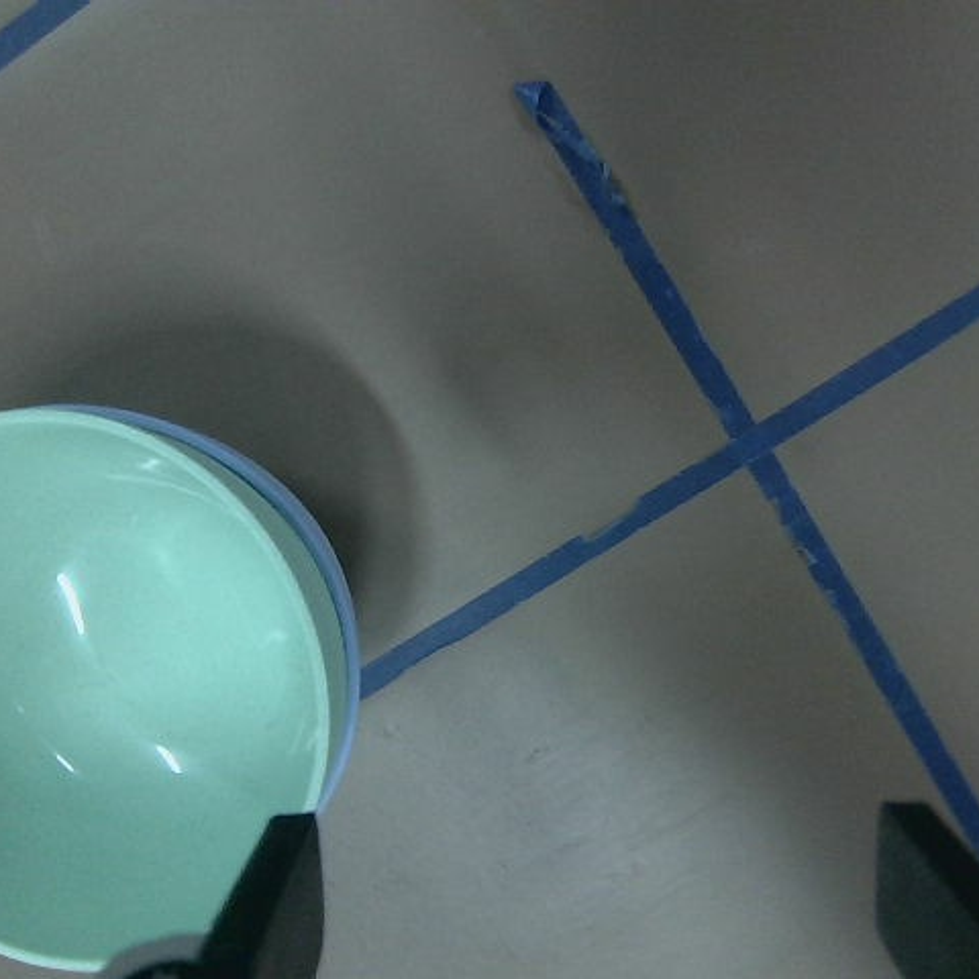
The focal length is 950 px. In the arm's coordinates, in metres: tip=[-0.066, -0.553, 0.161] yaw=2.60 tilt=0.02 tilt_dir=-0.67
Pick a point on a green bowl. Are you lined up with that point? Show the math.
Green bowl: at (98, 684)
Where the gripper would land: (569, 605)
Offset right in the picture ≈ -0.160 m
Offset up in the picture ≈ -0.021 m
Picture right, in the arm's axes = (cos(yaw), sin(yaw)) = (cos(2.60), sin(2.60)) = (-0.857, 0.516)
Picture up, in the arm's axes = (-sin(yaw), cos(yaw)) = (-0.516, -0.857)
Move = offset right · picture right + offset up · picture up = -0.160 · (-0.857, 0.516) + (-0.021) · (-0.516, -0.857) = (0.148, -0.065) m
Target = tip + move = (-0.066, -0.553) + (0.148, -0.065) = (0.082, -0.618) m
Length of the move = √(0.148² + (-0.065)²) = 0.162 m
Lined up (within 0.02 m)? 0.162 ≥ 0.02, so no
